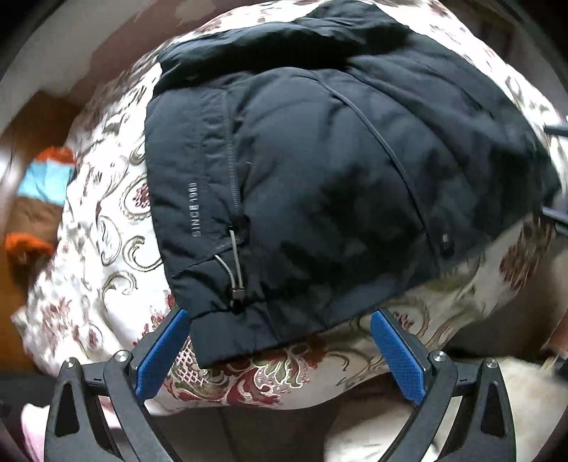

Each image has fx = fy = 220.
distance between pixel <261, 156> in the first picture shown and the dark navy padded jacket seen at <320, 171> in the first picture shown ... 6 centimeters
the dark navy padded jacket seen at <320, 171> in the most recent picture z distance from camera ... 16 centimeters
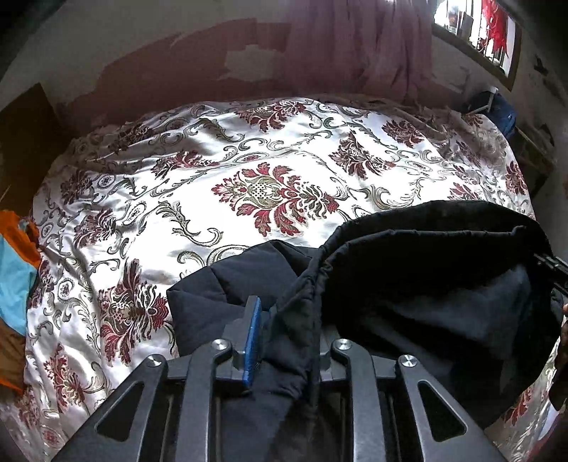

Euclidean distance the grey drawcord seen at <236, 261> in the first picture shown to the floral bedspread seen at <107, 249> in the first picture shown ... 21 centimeters
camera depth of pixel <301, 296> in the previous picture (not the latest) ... 17 centimeters
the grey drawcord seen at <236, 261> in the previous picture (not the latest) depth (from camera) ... 18 centimeters
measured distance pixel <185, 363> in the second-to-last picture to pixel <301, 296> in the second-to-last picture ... 14 centimeters
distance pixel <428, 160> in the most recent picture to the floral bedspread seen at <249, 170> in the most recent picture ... 48 centimeters
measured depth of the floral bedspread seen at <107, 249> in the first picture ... 23 centimeters
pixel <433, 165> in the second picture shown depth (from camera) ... 44 centimeters
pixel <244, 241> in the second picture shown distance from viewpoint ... 28 centimeters
